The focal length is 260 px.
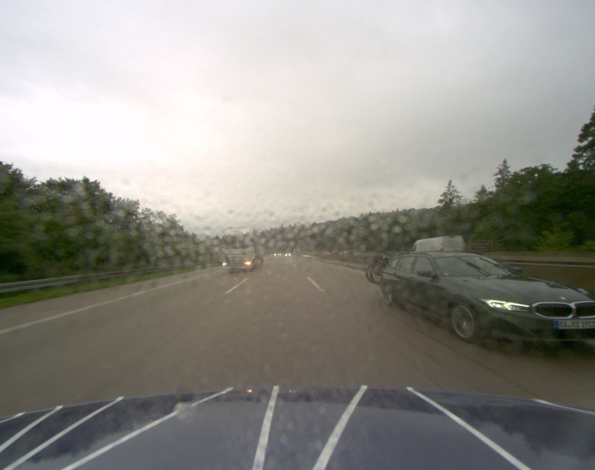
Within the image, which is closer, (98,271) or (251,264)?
(98,271)

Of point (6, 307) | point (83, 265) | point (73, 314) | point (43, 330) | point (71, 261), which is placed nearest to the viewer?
point (43, 330)

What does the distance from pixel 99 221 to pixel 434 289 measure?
20769 mm

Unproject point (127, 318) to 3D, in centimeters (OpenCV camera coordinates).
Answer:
(-466, 227, 654)

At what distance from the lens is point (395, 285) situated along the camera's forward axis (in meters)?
6.70

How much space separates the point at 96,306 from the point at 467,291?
36.2 feet

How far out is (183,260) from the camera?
31974 mm

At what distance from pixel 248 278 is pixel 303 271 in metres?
5.78

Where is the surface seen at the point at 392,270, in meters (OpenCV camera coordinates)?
(3.17, 1.24, 9.04)

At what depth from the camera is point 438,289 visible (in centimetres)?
612

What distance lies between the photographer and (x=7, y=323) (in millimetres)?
6072

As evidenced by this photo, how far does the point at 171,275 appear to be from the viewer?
801 inches

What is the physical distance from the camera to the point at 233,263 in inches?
829

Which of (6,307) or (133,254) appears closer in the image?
(6,307)

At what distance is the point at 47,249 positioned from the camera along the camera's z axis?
542 inches

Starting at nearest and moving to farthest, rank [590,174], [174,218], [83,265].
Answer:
[83,265]
[590,174]
[174,218]

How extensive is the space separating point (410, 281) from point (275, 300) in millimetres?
4430

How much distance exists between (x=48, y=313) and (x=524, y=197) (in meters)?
67.4

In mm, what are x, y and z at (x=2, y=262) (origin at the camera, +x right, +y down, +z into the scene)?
(-14391, 1324, 11406)

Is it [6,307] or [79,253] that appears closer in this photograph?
[6,307]

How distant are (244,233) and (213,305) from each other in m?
14.0

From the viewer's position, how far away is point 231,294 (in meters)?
10.4

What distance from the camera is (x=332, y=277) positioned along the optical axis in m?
16.4
